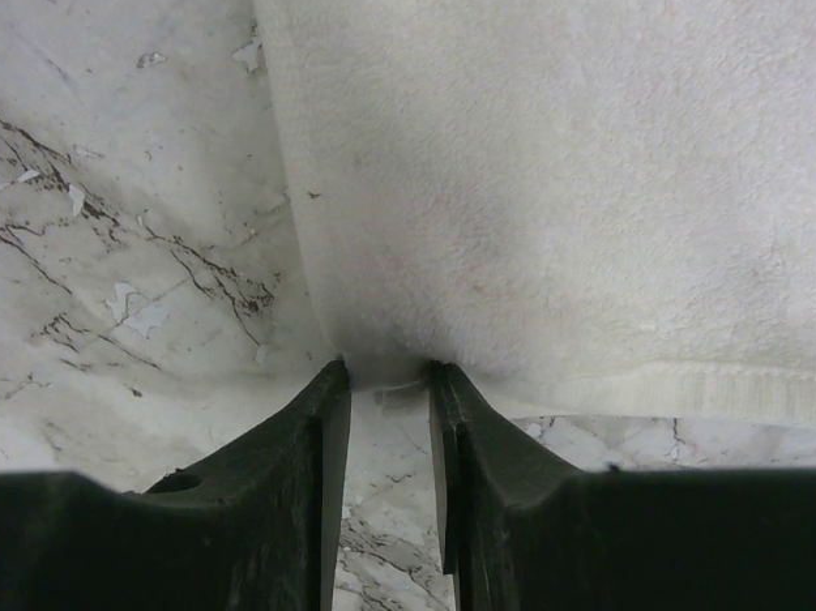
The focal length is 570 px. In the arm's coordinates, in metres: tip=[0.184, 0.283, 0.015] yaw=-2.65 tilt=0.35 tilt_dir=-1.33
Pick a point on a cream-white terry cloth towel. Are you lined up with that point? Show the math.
Cream-white terry cloth towel: pixel (627, 176)
Spot straight below the gripper: (391, 365)
Offset right in the picture ≈ 0.055 m
Offset up in the picture ≈ 0.051 m
Picture right, in the arm's axes = (cos(yaw), sin(yaw)) = (cos(-2.65), sin(-2.65)) = (-0.882, -0.472)
Picture up, in the arm's axes = (-sin(yaw), cos(yaw)) = (0.472, -0.882)
Move = offset right × picture right + offset up × picture up = 0.055 × (-0.882, -0.472) + 0.051 × (0.472, -0.882) = (-0.024, -0.071) m
New position = tip + move = (0.184, 0.283) + (-0.024, -0.071) = (0.160, 0.212) m
Length of the move = √((-0.024)² + (-0.071)²) = 0.075 m
Lined up (within 0.02 m)? 0.075 ≥ 0.02, so no
